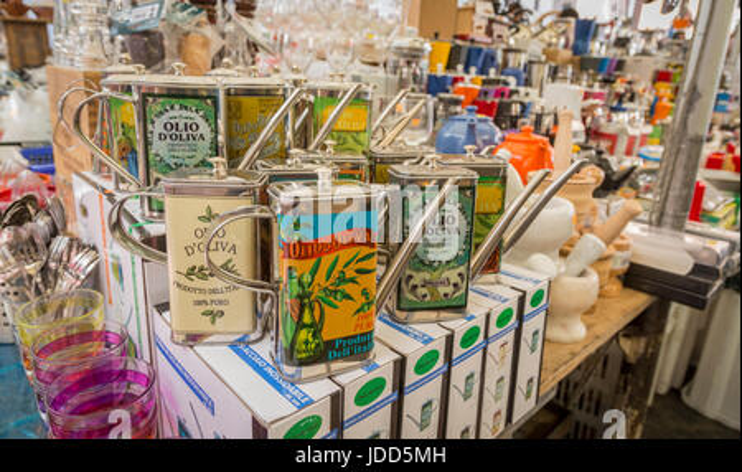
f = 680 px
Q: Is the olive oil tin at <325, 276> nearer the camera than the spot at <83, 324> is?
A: Yes.
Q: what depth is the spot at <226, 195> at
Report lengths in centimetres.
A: It's roughly 53.4 centimetres from the lens.
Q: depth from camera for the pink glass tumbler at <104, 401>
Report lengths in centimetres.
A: I'd estimate 62.6 centimetres.
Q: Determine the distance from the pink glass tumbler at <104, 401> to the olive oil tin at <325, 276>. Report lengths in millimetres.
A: That's roughly 268 millimetres.
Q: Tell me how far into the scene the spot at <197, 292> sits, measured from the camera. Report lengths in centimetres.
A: The camera is 55.8 centimetres from the spot at <197, 292>.
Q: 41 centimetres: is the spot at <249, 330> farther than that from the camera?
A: Yes.
